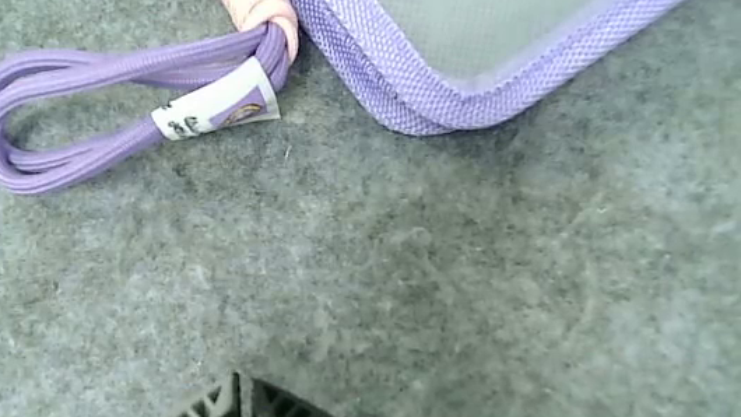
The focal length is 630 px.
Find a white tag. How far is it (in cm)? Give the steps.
Location: (239, 98)
Edge pixels: (171, 139), (270, 85)
Size in pixels = sqrt((270 - 171)**2 + (139 - 85)**2) = 113 px
Actual size ~ 3.0 cm
Distance = focal length * actual size / size in pixels = 630 * 3.0 / 113 = 16.7 cm
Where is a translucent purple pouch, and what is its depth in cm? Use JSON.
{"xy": [443, 42], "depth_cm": 18.0}
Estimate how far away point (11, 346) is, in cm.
16.0
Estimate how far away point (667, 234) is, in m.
0.16
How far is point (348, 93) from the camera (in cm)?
17.6
